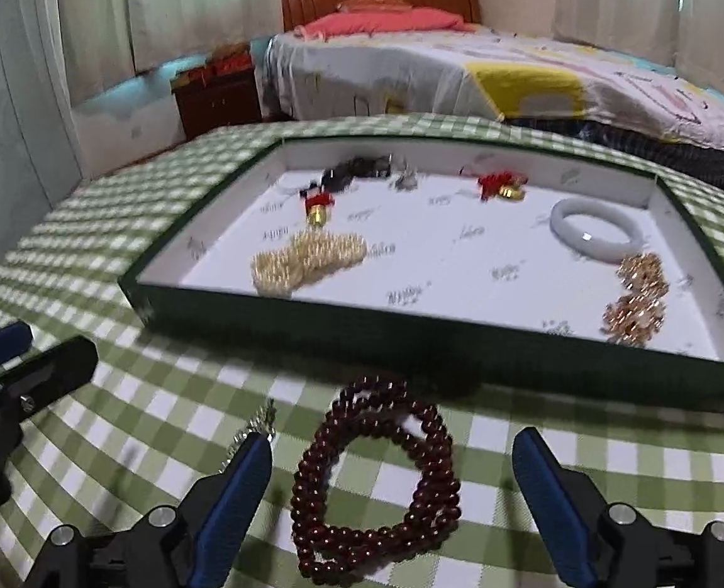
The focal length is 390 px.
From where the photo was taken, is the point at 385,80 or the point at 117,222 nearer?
the point at 117,222

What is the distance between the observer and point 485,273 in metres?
0.203

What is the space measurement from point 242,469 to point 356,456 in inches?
2.13

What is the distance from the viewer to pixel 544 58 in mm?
643

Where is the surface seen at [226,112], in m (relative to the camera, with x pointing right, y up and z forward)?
(-0.759, 1.021, 1.882)

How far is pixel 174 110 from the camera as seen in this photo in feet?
6.724

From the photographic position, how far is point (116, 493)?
4.92 inches

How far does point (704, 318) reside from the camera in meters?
0.159

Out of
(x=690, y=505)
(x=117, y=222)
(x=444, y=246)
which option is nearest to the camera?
(x=690, y=505)

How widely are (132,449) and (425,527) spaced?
131 millimetres

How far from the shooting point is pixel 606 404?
134 mm

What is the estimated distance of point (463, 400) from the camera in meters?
0.147

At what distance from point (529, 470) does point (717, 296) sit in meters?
0.172

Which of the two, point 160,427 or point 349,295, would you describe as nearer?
point 160,427

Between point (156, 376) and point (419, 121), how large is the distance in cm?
41.9

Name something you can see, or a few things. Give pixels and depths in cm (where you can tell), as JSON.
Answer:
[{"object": "dark red bead bracelet", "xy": [380, 483]}, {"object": "green tray", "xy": [465, 342], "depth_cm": 13.6}]

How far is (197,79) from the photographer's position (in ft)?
5.586

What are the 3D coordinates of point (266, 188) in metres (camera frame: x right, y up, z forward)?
(-0.081, 0.091, 0.314)
